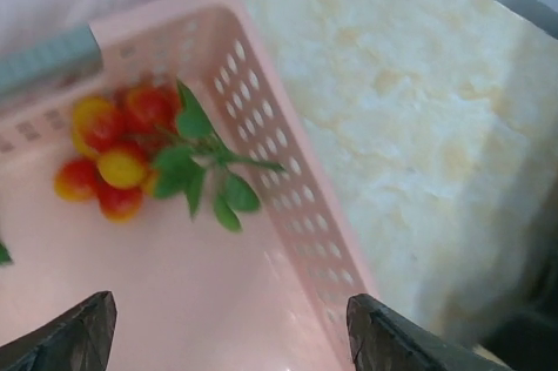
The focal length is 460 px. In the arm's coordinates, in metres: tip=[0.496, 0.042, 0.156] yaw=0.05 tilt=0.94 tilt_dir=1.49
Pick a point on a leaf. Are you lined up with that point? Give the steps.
Leaf: at (240, 196)
Where the gripper would land if lowered vertically: (197, 292)
Gap right in the picture ≈ 0.024 m
Gap up in the picture ≈ 0.056 m
Picture right, in the arm's axes = (cos(yaw), sin(yaw)) = (cos(0.05), sin(0.05)) = (0.999, 0.050)
Picture up, in the arm's axes = (-sin(yaw), cos(yaw)) = (-0.050, 0.999)
Move = gap right * picture right + gap up * picture up = 0.024 * (0.999, 0.050) + 0.056 * (-0.050, 0.999) = (0.021, 0.057) m
Goal = tip + move = (0.496, 0.042) + (0.021, 0.057) = (0.517, 0.099) m
Distance to move = sqrt(0.021^2 + 0.057^2) = 0.061 m
Lined up (within 0.02 m)? 0.061 >= 0.02, so no
